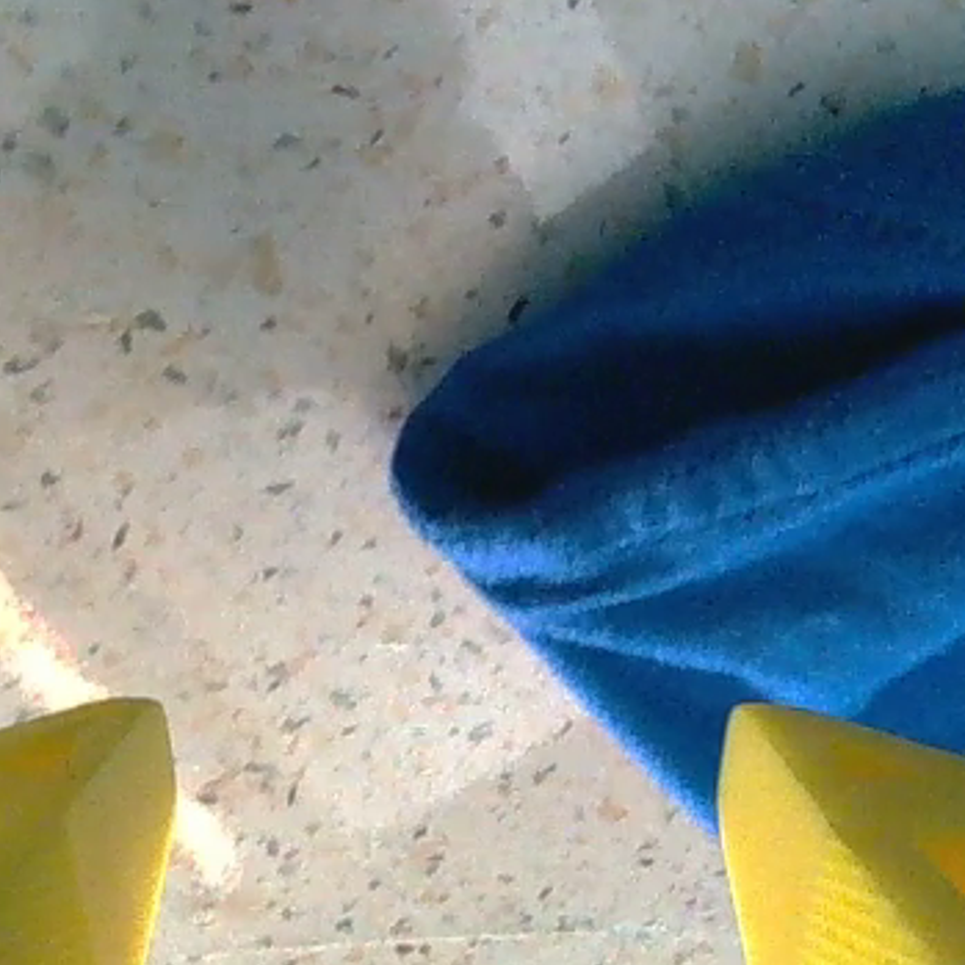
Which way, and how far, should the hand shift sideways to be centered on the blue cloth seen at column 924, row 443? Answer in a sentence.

The off-center distance of the blue cloth seen at column 924, row 443 from the gripper centerline is 5 centimeters right.

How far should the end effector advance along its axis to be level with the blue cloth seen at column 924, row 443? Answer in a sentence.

Depth-wise, along the approach, the blue cloth seen at column 924, row 443 lies in front of the fingers by 3 centimeters.

